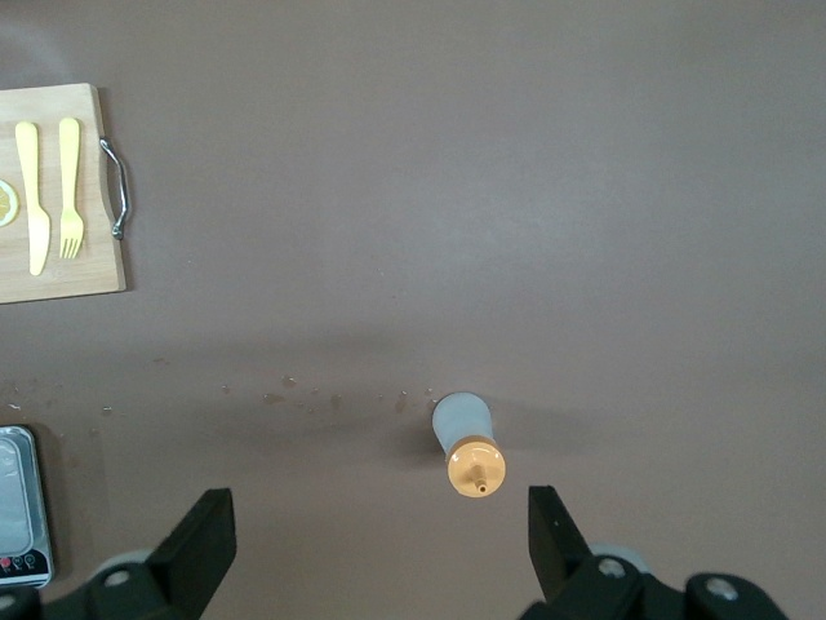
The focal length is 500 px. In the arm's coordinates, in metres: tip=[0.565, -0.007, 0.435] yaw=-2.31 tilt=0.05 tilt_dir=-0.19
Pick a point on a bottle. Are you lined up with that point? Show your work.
Bottle: pixel (465, 441)
Going straight down, the gripper lands at: (413, 334)
Gap right in the picture ≈ 0.051 m
Gap up in the picture ≈ -0.084 m
Picture right, in the arm's axes = (cos(yaw), sin(yaw)) = (cos(-2.31), sin(-2.31)) = (-0.674, -0.739)
Picture up, in the arm's axes = (-sin(yaw), cos(yaw)) = (0.739, -0.674)
Move = gap right × picture right + gap up × picture up = 0.051 × (-0.674, -0.739) + (-0.084) × (0.739, -0.674) = (-0.096, 0.019) m
Goal = tip + move = (0.565, -0.007) + (-0.096, 0.019) = (0.469, 0.012) m
Length of the move = √((-0.096)² + 0.019²) = 0.098 m
Lined up (within 0.02 m)? 0.098 ≥ 0.02, so no
